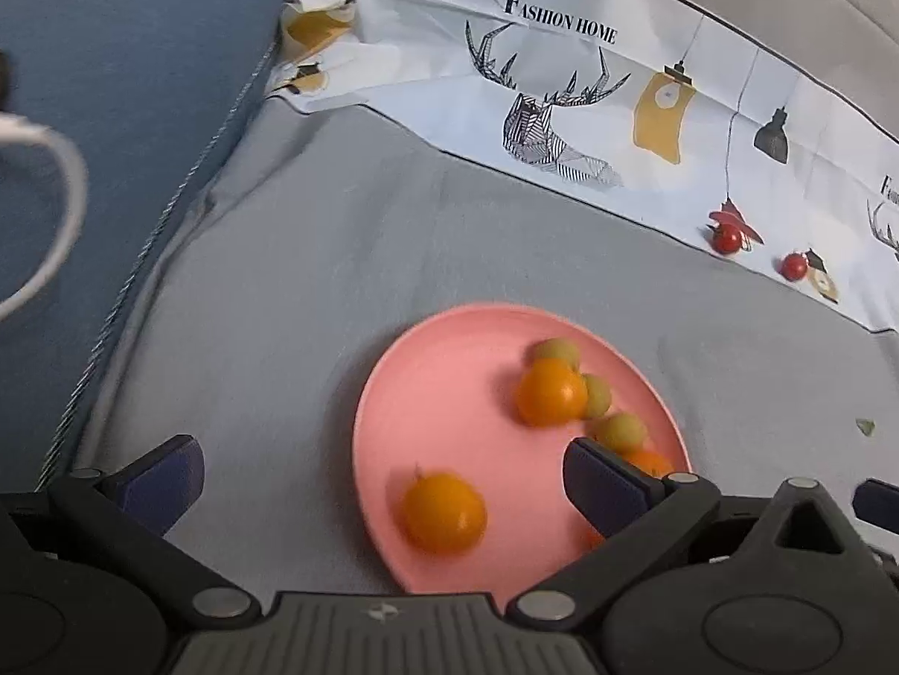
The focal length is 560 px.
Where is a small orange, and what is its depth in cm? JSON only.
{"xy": [552, 393], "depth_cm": 28.1}
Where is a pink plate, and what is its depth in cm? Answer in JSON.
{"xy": [437, 399], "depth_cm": 29.3}
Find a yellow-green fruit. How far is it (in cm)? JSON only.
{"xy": [623, 433], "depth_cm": 29.3}
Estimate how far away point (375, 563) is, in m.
0.23
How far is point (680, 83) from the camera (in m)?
0.52
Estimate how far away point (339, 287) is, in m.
0.33
